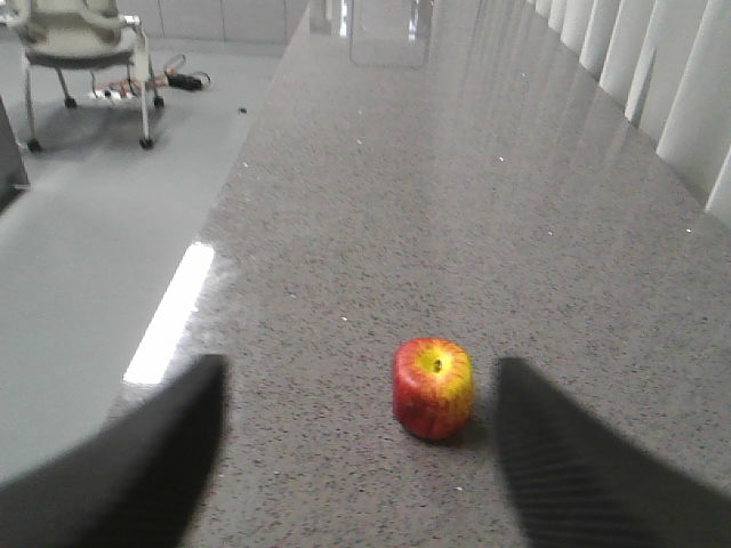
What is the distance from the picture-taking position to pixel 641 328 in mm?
576

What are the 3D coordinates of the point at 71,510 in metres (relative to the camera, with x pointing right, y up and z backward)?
(-0.036, -0.031, -0.070)

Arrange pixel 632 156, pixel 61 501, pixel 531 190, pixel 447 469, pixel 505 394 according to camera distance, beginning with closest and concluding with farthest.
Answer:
pixel 61 501
pixel 505 394
pixel 447 469
pixel 531 190
pixel 632 156

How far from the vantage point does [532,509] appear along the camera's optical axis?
9.6 cm

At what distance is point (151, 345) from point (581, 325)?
0.419 metres

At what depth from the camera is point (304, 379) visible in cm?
49.7

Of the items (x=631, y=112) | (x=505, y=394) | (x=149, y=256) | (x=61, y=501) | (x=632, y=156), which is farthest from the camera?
(x=149, y=256)

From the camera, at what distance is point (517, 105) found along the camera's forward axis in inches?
42.05

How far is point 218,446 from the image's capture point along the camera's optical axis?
0.378ft

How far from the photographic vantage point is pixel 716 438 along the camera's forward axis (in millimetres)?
471

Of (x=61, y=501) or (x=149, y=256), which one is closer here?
(x=61, y=501)

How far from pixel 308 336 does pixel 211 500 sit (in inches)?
6.98

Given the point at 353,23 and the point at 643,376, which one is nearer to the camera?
the point at 643,376

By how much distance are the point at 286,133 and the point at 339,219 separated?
278mm

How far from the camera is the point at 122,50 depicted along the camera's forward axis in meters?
2.523

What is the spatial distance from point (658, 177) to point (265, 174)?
1.918ft

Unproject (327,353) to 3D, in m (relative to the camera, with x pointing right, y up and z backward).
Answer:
(-0.035, -0.091, -0.523)

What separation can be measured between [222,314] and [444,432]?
0.823 feet

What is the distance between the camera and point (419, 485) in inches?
16.48

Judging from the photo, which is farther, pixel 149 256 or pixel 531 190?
pixel 149 256

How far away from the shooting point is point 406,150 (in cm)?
89.0

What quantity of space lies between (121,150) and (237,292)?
239.5 centimetres

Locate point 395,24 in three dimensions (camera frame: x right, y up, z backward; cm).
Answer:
(8.3, 61.8, -151.0)
